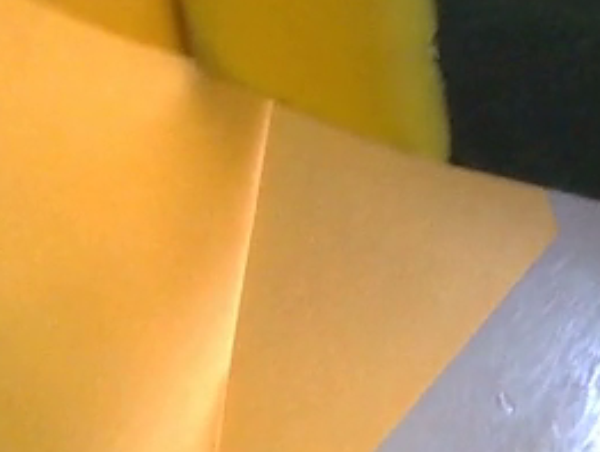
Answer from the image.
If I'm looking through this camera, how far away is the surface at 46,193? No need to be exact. 11 cm
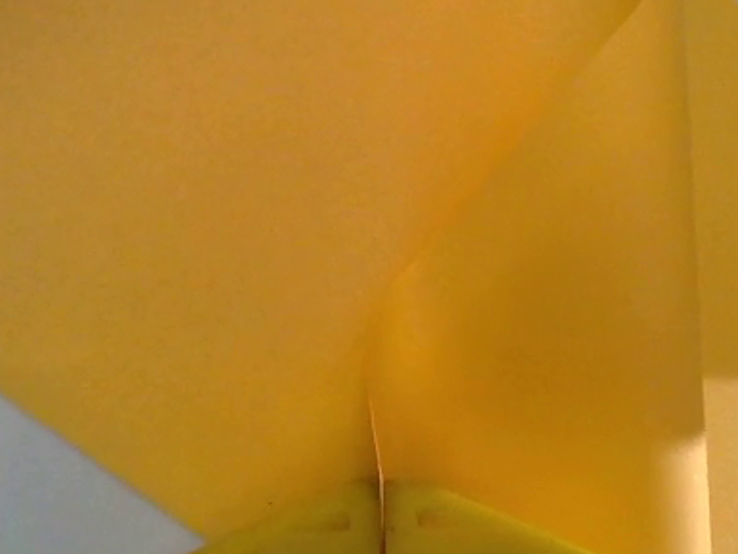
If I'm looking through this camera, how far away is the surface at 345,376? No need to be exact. 9 cm
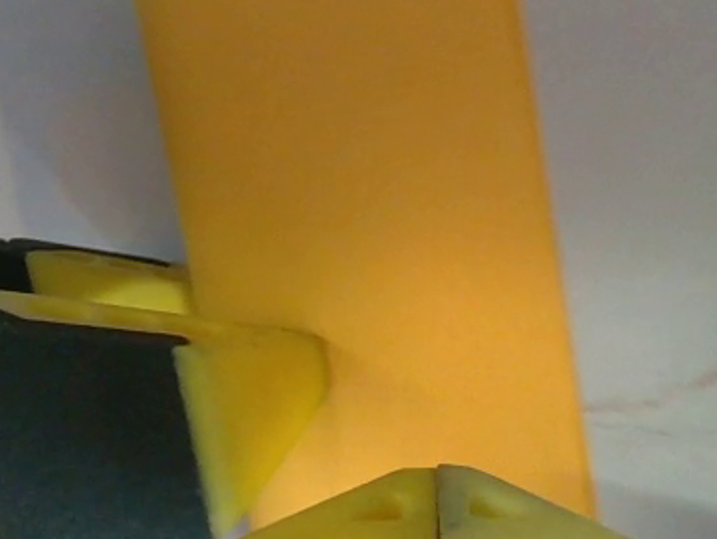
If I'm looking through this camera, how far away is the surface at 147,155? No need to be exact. 22 cm
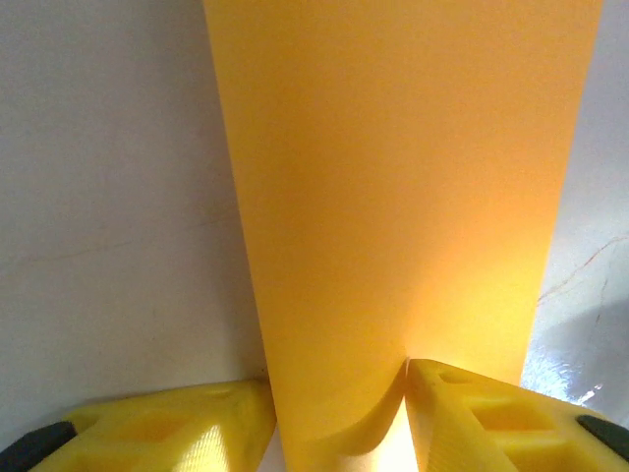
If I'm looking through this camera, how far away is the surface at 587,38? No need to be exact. 9 cm
